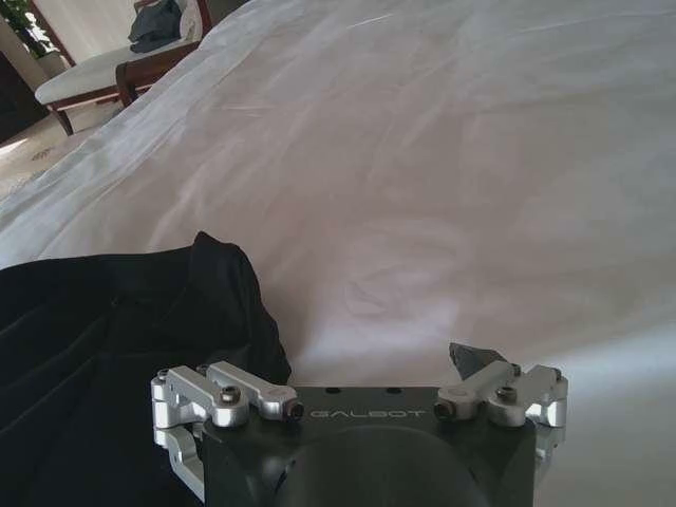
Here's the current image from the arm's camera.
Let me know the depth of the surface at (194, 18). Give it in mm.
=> approximately 2560 mm
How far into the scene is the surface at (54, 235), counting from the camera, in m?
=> approximately 0.446 m
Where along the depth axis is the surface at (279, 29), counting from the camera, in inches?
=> approximately 34.0 in
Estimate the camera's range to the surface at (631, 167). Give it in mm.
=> approximately 274 mm
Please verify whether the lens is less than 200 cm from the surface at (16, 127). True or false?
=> false
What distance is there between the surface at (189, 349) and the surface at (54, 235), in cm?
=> approximately 31.1 cm
